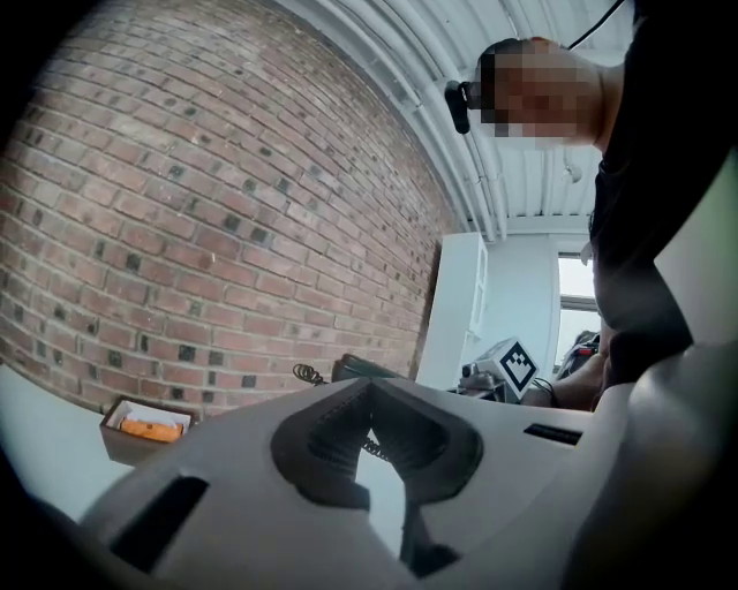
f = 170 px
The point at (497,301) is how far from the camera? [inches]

Approximately 70.6in.

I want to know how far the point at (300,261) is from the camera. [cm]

52.2cm.

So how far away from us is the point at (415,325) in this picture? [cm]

I'd say 109.7cm.

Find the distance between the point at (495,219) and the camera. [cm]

I'd estimate 165.8cm.

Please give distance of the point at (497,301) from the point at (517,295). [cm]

24.7cm or so.

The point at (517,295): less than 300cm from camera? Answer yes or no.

Yes.

